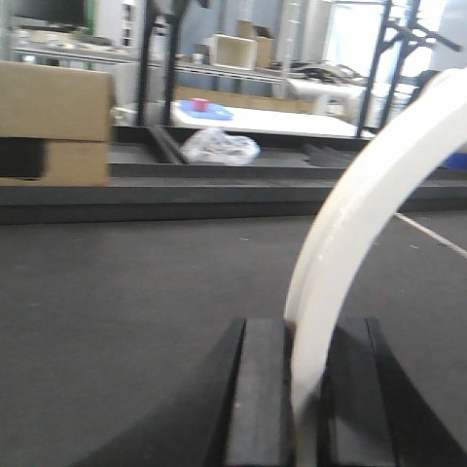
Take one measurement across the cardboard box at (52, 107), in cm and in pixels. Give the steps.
Physical size ≈ 13.5 cm
Endpoints: (51, 138), (55, 67)
Apparent size = √((55 - 51)² + (138 - 67)²) = 71 px
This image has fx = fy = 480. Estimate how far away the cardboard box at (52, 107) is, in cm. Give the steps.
Distance = focal length · physical size / apparent size = 480 · 13.5 / 71 = 91.3 cm
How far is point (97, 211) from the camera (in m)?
0.96
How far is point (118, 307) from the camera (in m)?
0.71
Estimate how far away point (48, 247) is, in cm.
84.2
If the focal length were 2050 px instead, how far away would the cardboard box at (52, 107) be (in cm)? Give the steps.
Distance = focal length · physical size / apparent size = 2050 · 13.5 / 71 = 389.8 cm
